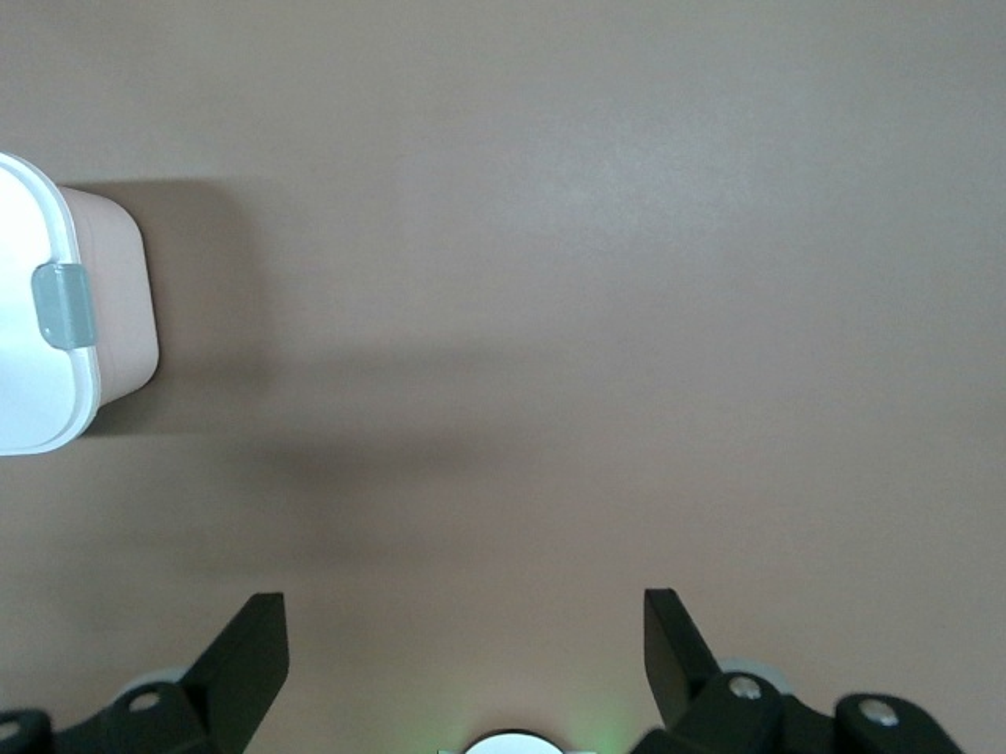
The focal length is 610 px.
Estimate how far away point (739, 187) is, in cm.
57.2
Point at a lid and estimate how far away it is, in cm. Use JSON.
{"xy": [51, 388], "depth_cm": 47.7}
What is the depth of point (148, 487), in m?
0.658
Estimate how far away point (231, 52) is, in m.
0.564
